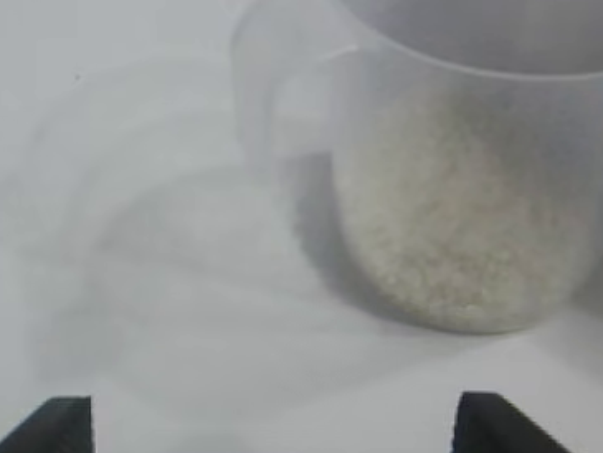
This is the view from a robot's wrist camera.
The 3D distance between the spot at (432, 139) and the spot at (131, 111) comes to 12.0 centimetres.
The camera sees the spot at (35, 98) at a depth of 24.3 centimetres.
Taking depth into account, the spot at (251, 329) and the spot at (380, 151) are 5.4 centimetres apart.
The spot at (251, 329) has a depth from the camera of 18.2 centimetres.
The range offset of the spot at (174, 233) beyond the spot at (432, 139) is 6.5 centimetres.
